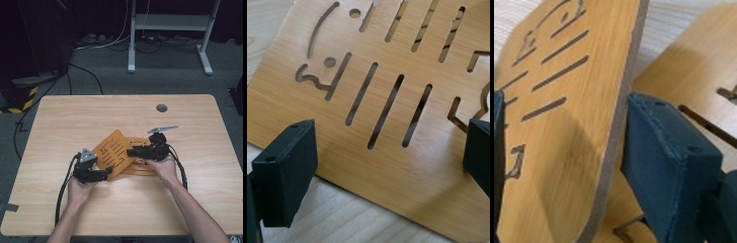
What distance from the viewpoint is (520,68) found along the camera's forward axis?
0.196m

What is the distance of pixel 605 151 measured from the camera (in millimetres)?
92

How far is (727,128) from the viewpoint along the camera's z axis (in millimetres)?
156

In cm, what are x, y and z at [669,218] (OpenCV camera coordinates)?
(1.1, 2.1, 8.2)

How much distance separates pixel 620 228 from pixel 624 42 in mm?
78

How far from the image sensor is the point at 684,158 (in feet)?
0.251

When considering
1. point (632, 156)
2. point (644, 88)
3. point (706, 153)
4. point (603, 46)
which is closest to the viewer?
point (706, 153)

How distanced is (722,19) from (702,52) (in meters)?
0.020

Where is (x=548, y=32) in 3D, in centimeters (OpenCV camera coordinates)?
(-3.5, -4.6, 18.5)

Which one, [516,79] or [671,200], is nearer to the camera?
[671,200]

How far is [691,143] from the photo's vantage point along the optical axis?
81 mm

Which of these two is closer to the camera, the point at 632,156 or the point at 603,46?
the point at 632,156

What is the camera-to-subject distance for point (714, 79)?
16.9cm

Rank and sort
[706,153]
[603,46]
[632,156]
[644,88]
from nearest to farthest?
[706,153]
[632,156]
[603,46]
[644,88]

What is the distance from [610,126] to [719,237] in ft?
0.114

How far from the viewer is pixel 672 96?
0.171 meters

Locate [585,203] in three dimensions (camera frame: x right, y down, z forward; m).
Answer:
(-0.008, 0.020, 0.090)

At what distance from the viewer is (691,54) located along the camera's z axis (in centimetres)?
17.9

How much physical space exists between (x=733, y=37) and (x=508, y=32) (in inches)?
5.94

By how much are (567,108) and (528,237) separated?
0.147 ft

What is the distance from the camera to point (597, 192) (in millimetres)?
89

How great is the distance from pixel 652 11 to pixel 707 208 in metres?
0.157
